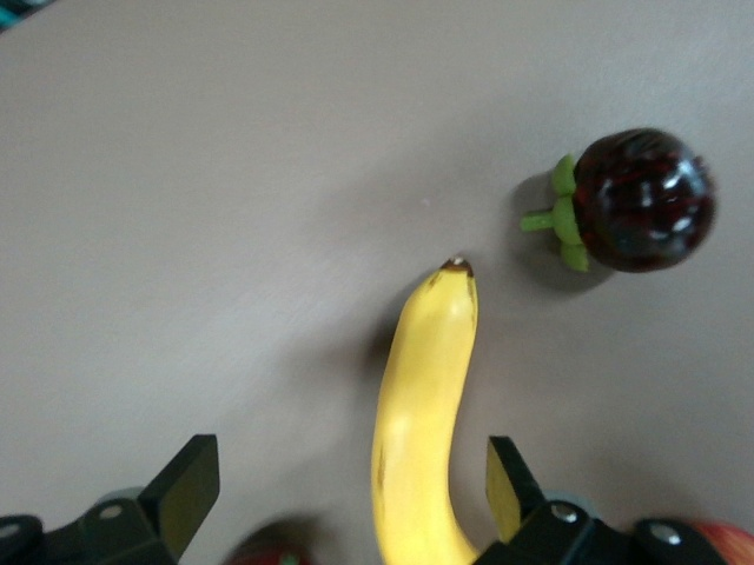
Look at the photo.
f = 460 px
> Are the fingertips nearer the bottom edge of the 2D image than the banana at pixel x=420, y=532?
No.
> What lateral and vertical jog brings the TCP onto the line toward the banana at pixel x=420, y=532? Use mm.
The offset is 28 millimeters right and 50 millimeters down.
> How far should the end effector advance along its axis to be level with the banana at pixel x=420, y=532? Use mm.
34 millimeters.
